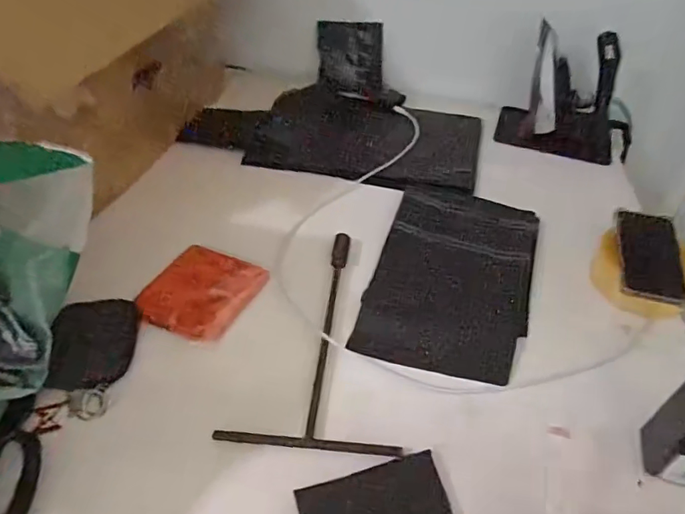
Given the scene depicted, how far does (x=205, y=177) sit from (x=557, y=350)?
0.556m

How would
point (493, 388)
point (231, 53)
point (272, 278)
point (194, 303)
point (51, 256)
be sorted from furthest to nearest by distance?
point (231, 53) → point (272, 278) → point (194, 303) → point (493, 388) → point (51, 256)

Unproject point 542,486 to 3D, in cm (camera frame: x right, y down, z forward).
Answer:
(18.9, 21.7, 44.7)

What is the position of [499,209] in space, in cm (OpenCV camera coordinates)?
(24.1, -7.2, 73.3)

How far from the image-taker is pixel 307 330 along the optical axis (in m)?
0.587

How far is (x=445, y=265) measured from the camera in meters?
0.648

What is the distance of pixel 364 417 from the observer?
0.503 meters

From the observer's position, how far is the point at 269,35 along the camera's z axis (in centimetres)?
101.1

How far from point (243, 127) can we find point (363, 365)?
490 mm

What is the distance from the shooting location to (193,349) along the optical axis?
554 millimetres

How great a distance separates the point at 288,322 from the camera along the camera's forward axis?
1.948ft

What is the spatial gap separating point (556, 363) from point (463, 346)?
0.360 ft

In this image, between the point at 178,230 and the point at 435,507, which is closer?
the point at 435,507

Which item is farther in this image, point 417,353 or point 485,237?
point 485,237

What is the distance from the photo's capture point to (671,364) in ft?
1.780

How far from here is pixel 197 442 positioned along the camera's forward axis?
48.3 centimetres

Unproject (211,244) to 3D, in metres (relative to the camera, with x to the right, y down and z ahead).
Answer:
(-0.174, -0.017, 0.671)

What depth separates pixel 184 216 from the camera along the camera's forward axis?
0.694 m

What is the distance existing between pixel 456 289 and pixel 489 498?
256mm

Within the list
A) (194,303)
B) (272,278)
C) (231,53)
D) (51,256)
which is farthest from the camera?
(231,53)

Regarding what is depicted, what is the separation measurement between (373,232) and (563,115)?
43.9cm

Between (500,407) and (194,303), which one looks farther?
(194,303)

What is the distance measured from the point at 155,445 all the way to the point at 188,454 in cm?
3.3
